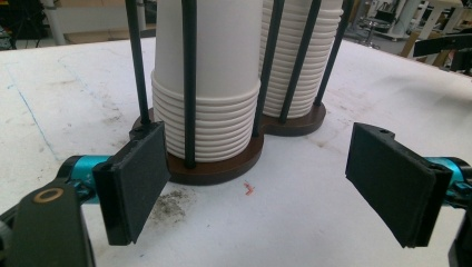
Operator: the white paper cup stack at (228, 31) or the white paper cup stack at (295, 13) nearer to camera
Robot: The white paper cup stack at (228, 31).
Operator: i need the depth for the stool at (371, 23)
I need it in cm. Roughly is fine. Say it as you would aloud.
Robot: Three hundred twenty-seven centimetres.
